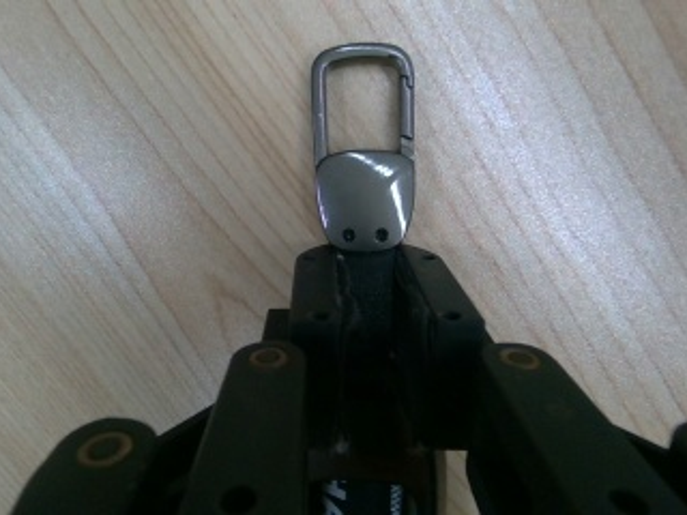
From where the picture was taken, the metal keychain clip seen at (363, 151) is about 0.085 m away.
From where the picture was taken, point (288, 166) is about 0.105 m away.
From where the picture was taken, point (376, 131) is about 0.103 m away.
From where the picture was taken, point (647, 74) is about 0.101 m away.
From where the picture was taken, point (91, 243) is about 0.108 m away.
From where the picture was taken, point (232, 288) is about 0.110 m away.
